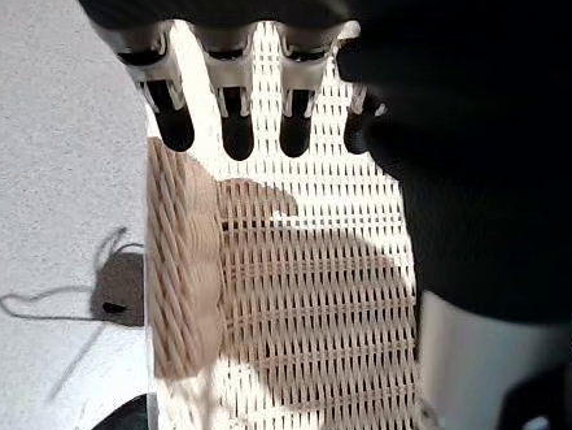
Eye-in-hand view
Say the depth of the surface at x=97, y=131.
22.1 in
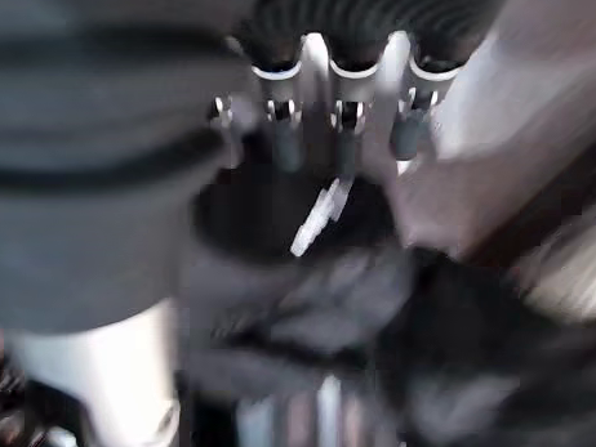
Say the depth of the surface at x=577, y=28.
16.7 in
